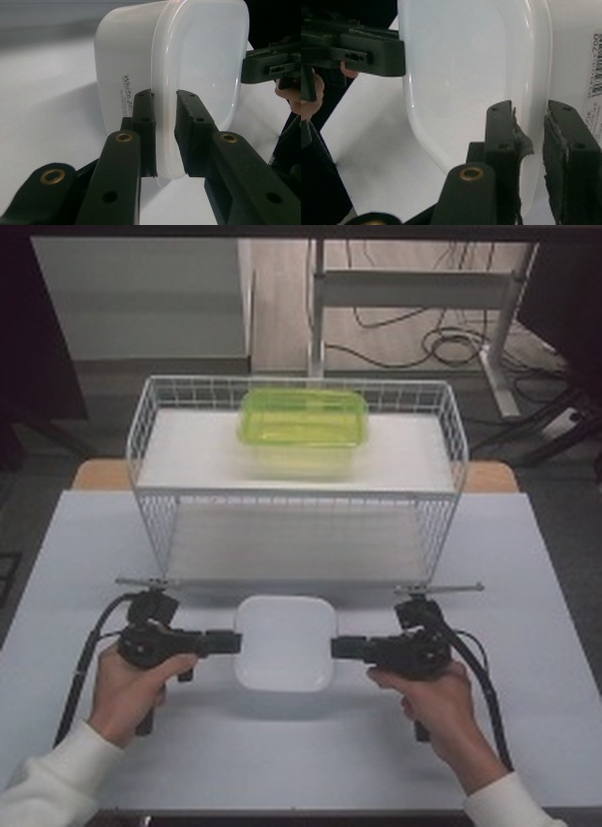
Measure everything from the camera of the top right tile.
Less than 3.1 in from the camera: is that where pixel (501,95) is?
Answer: No.
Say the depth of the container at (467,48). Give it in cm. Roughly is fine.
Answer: Approx. 15 cm.
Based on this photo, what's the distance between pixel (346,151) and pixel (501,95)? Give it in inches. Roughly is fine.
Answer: Approx. 13 in.
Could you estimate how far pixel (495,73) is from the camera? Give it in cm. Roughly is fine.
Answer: Approx. 12 cm.
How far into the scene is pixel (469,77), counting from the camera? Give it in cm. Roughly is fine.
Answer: Approx. 15 cm.
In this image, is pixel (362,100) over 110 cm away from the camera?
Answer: No.
